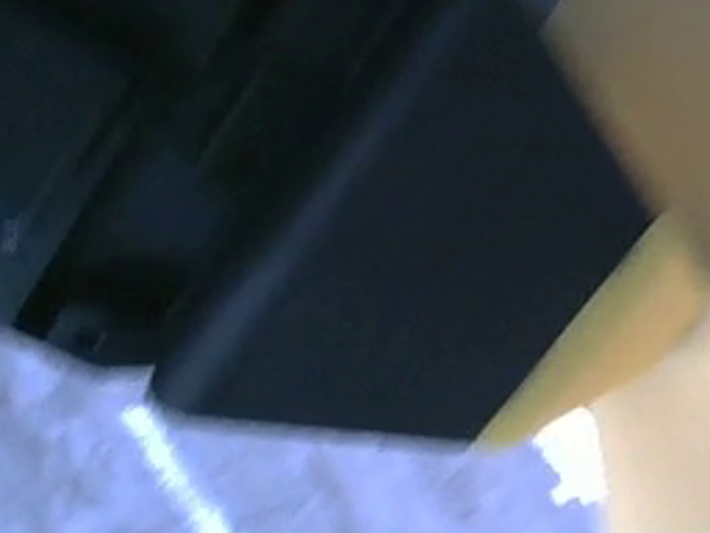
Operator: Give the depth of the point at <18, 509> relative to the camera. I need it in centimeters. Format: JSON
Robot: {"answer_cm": 26.0}
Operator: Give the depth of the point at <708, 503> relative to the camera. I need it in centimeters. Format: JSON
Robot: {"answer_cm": 15.2}
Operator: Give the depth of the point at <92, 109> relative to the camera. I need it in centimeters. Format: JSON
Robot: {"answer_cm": 8.8}
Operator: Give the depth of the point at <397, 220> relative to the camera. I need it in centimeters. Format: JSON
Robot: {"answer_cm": 11.2}
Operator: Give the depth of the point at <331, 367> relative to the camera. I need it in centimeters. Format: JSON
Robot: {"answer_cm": 11.9}
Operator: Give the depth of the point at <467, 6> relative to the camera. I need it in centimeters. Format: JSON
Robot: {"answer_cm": 10.2}
